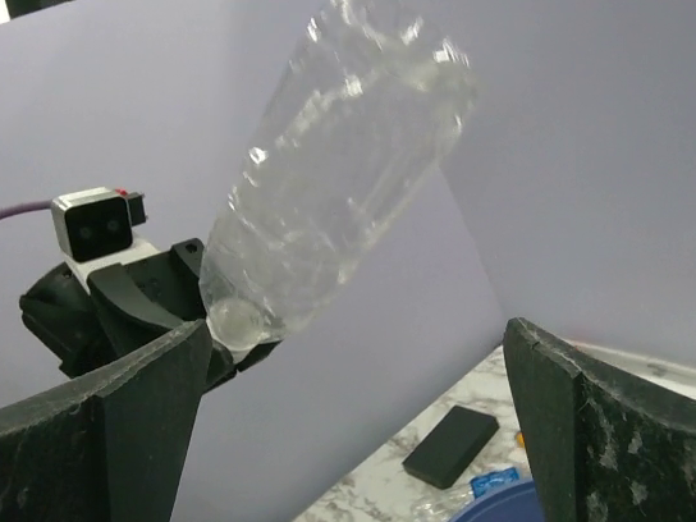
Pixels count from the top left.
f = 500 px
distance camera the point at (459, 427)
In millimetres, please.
891 mm
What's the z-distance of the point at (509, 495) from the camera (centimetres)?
42 cm
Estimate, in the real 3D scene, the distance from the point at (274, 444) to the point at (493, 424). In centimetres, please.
40 cm
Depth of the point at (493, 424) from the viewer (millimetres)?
870 mm
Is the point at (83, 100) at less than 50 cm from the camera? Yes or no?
No
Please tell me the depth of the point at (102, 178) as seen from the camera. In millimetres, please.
793 mm
